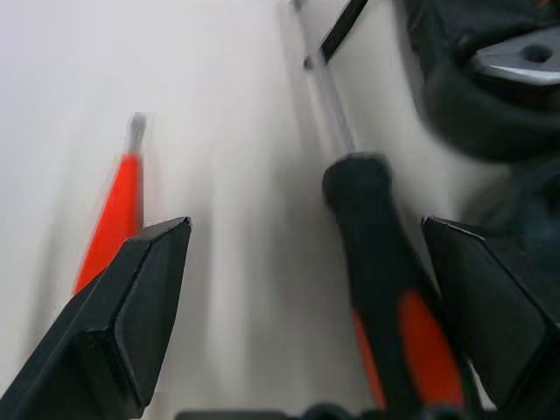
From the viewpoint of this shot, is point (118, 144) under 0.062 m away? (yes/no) no
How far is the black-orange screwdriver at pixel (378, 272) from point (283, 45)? approx 10.6 cm
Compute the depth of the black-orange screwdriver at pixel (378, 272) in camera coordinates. Estimated at 9.4 cm.
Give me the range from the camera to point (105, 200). It's roughly 12.1 cm from the lens.
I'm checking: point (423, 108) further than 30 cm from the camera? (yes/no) no
